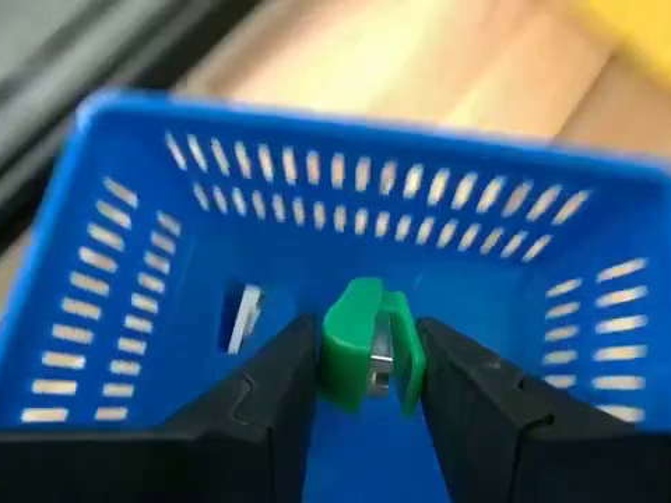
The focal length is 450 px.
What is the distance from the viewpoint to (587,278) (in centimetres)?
13.6

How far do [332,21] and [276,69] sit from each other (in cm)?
3.6

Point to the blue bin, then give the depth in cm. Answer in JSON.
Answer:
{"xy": [154, 196], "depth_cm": 15.7}

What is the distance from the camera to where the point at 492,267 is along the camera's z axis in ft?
0.555

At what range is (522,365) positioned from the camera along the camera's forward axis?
0.155 m

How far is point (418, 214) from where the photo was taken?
0.152 metres

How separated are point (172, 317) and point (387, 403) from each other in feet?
0.283

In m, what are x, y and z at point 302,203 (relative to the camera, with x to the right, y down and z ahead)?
(-0.012, -0.017, 0.160)

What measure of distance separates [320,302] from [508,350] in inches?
2.71

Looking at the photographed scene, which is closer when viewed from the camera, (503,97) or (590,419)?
(590,419)

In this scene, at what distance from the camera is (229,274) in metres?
0.176

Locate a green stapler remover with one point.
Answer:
(362, 343)

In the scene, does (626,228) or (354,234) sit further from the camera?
(354,234)

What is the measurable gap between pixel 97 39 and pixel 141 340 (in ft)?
0.543

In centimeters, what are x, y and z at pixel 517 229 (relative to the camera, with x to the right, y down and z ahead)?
(5.9, -0.7, 14.9)

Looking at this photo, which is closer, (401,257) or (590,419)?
(590,419)

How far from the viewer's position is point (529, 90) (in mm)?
193

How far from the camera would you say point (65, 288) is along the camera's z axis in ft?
0.413

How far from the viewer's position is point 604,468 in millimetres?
44
